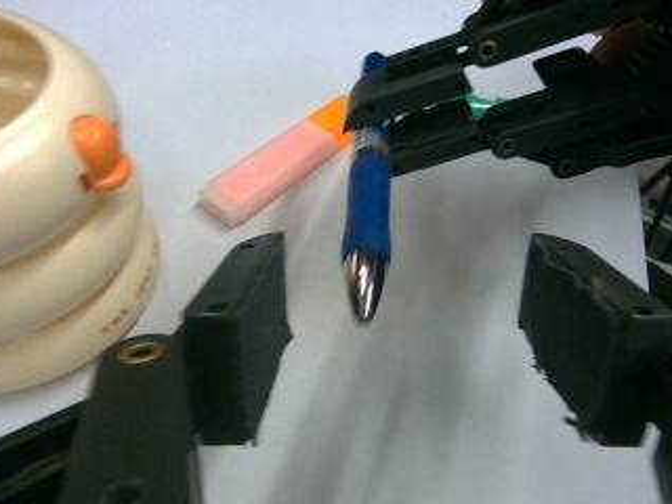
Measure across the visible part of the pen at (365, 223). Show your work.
Real span ≈ 1.0 cm
Endpoints: (347, 223), (389, 224)
Span in the image = √((389 − 347)² + (224 − 223)²) = 42 px
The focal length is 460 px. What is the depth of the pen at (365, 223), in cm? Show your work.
Depth = focal length × real span / span in the image = 460 × 1.0 / 42 = 11.0 cm
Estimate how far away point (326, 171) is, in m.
0.264
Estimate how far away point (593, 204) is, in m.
0.286
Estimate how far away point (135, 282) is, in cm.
17.4
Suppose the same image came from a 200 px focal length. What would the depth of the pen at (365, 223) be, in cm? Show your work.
Depth = focal length × real span / span in the image = 200 × 1.0 / 42 = 4.8 cm
